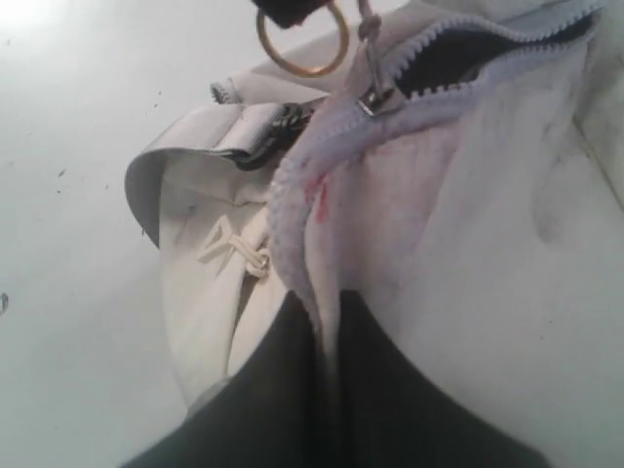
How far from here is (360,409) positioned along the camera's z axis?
0.071 m

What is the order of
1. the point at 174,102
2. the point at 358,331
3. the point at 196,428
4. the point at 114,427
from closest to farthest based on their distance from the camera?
the point at 196,428, the point at 358,331, the point at 114,427, the point at 174,102

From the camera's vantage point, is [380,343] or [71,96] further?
[71,96]

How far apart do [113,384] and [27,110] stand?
0.695 ft

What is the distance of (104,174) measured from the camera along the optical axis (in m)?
0.327

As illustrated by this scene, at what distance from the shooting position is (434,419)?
0.066 m

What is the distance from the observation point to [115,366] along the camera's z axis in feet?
0.889

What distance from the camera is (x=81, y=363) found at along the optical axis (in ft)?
0.890

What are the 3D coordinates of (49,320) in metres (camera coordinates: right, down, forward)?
(-0.152, 0.063, 0.282)

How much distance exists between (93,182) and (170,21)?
155 mm

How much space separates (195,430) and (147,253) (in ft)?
0.820

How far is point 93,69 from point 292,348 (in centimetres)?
35.0

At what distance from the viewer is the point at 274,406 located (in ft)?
0.235

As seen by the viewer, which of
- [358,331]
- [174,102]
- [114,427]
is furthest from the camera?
[174,102]

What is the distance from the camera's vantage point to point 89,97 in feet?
1.171

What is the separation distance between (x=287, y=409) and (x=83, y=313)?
251 mm

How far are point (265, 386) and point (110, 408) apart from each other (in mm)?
223

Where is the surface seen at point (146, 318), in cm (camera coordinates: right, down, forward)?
(-9.6, 6.2, 28.2)

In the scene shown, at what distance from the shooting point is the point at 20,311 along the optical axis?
0.934ft

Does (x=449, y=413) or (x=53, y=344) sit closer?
(x=449, y=413)

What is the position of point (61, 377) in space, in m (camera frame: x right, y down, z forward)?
(-0.137, 0.091, 0.268)

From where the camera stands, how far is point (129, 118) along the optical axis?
0.349 m
